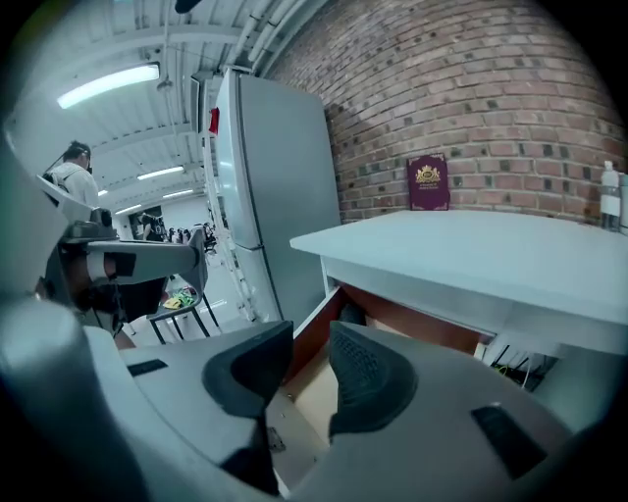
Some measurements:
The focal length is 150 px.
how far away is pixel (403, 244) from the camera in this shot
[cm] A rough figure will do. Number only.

16

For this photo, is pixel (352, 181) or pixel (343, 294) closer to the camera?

pixel (343, 294)

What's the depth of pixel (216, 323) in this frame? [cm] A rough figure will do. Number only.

104

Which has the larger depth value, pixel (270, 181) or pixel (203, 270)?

pixel (203, 270)

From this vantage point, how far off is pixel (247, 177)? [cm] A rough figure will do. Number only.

52

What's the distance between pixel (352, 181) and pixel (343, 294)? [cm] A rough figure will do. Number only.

68

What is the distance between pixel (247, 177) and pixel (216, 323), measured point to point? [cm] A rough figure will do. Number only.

118

